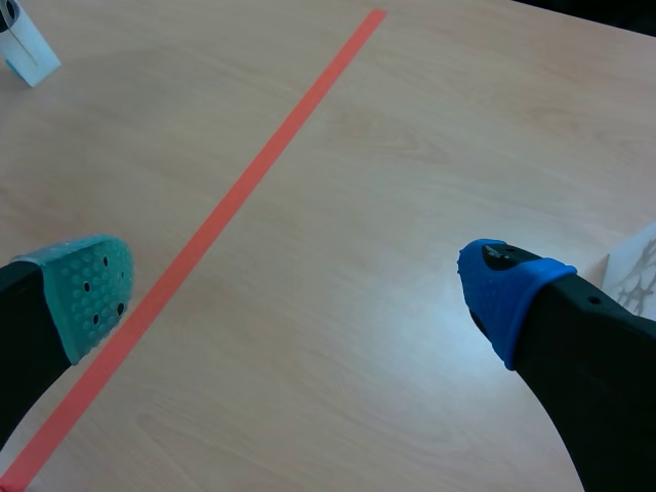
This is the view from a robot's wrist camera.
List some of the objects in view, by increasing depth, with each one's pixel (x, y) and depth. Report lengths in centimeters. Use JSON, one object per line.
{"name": "white marbled box", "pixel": [629, 278], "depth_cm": 29.1}
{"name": "red tape strip", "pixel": [60, 421], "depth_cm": 29.3}

